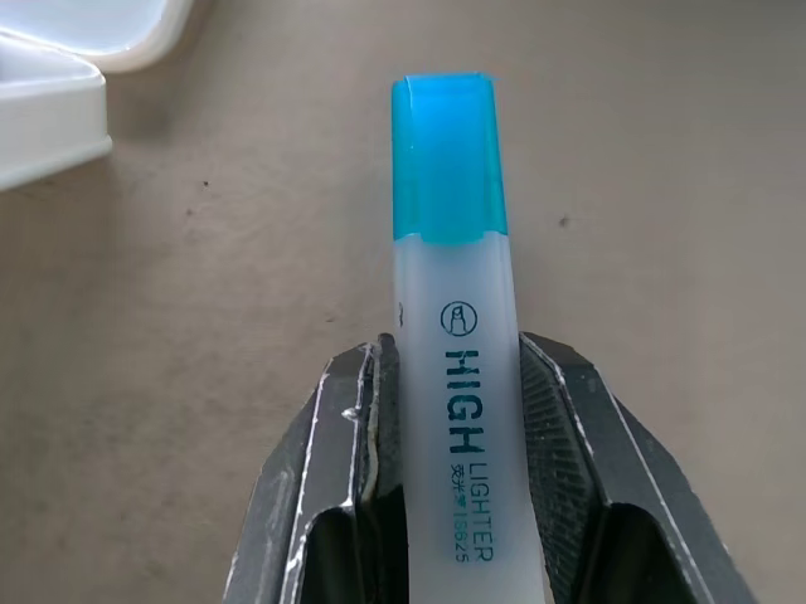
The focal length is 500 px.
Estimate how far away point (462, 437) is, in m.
0.087
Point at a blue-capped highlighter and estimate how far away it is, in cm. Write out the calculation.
Pixel: (450, 156)
Opposite edges: (398, 344), (516, 337)
Span in the image = √((516 − 398)² + (344 − 337)²) = 118 px
True span ≈ 2.2 cm
Depth = focal length × true span ÷ span in the image = 500 × 2.2 ÷ 118 = 9.3 cm
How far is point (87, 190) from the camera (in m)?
0.116
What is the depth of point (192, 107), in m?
0.124
